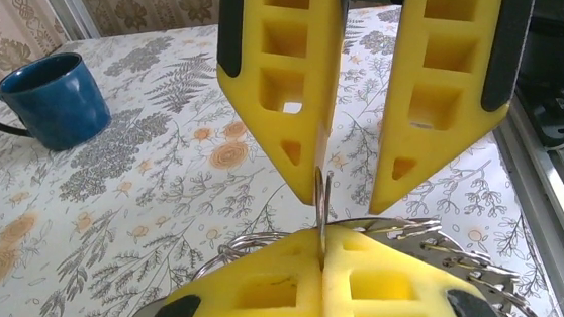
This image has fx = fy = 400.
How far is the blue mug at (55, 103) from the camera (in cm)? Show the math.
Real size ≈ 11.7 cm
Edge pixels: (0, 130), (96, 84)
Apparent size = √((96 - 0)² + (130 - 84)²) = 106 px
Depth = focal length × real size / apparent size = 400 × 11.7 / 106 = 44.2 cm
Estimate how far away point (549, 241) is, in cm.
27.0
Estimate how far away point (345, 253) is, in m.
0.08
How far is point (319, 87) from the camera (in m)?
0.09
